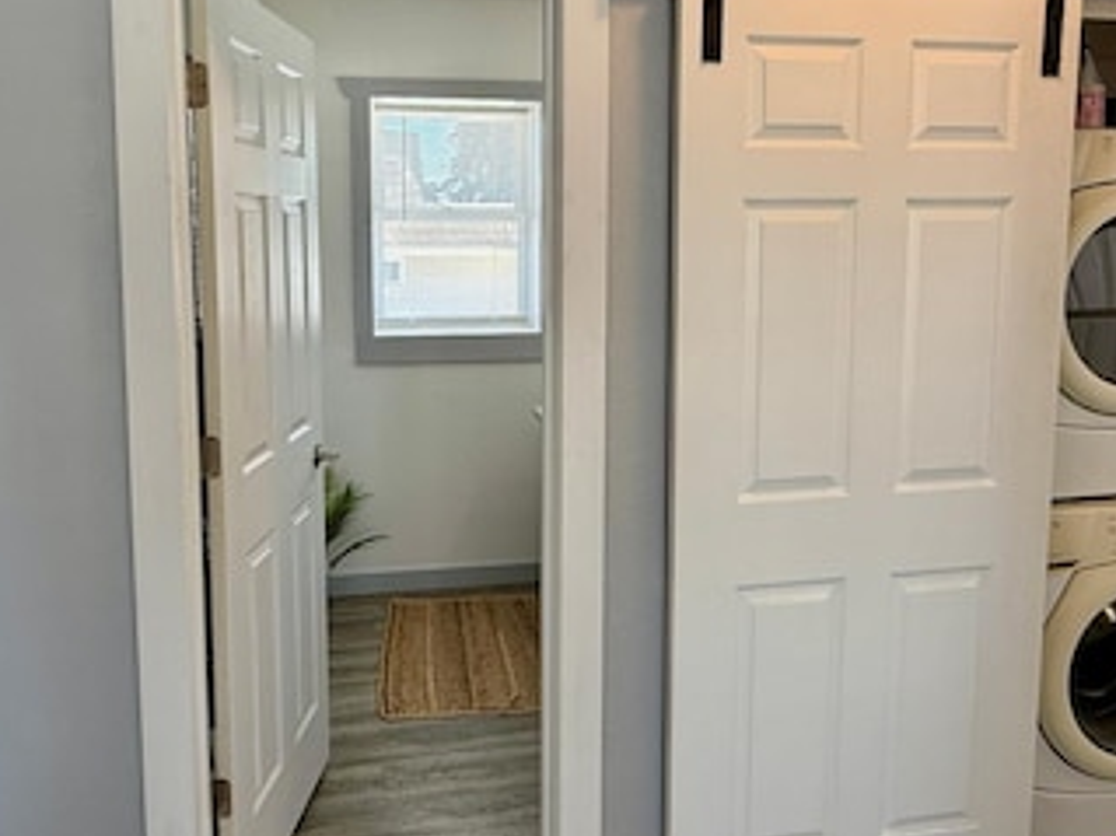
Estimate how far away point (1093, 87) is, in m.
2.07
